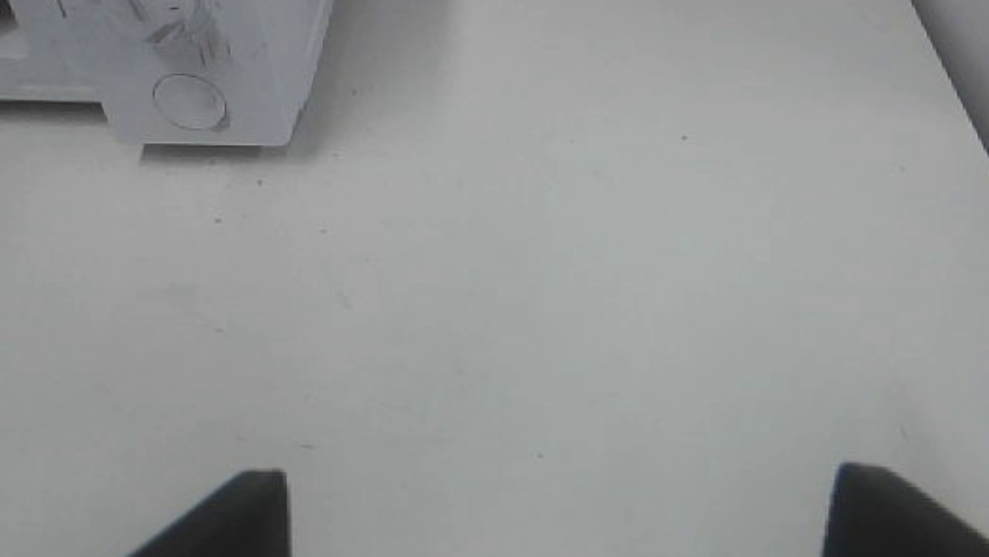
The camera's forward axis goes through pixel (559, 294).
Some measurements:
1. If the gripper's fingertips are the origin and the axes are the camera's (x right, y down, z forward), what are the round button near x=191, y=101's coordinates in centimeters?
(-18.9, -12.8, 36.9)
